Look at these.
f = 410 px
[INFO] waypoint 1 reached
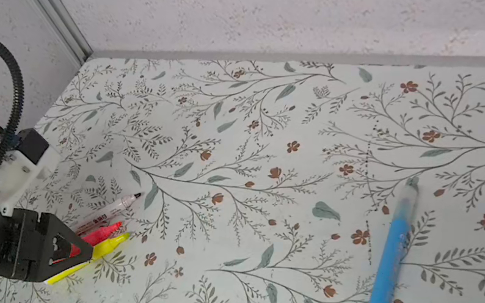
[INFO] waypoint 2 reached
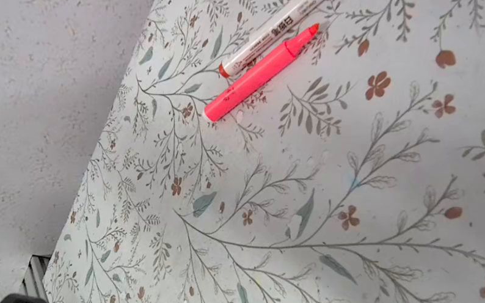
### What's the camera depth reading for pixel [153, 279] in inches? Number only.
14.9

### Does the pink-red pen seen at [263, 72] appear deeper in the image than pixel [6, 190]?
no

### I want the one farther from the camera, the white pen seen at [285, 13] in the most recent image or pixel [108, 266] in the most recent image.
pixel [108, 266] in the most recent image

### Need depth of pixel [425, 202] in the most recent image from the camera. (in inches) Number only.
8.8

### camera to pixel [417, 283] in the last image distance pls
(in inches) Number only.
8.3

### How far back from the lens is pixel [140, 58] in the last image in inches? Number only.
21.7

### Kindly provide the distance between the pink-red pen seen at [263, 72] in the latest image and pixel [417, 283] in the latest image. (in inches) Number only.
7.5

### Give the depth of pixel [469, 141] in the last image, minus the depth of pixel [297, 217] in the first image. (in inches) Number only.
-8.7

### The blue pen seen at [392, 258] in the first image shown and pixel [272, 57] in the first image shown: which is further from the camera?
pixel [272, 57] in the first image shown

